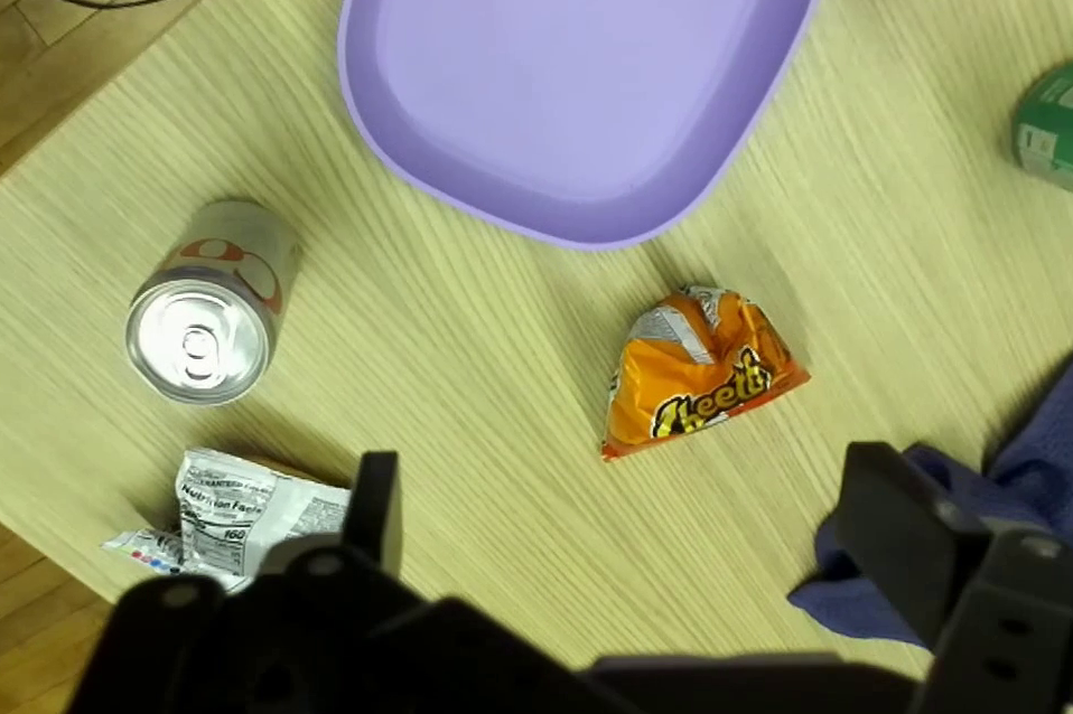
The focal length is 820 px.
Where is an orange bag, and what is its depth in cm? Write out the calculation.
Pixel: (694, 374)
Opposite edges: (659, 302), (710, 426)
Apparent size = sqrt((710 - 659)**2 + (426 - 302)**2) = 134 px
True size ~ 6.5 cm
Depth = focal length * true size / apparent size = 820 * 6.5 / 134 = 39.8 cm
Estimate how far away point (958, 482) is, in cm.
45.6
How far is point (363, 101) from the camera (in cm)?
35.1
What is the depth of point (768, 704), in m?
0.09
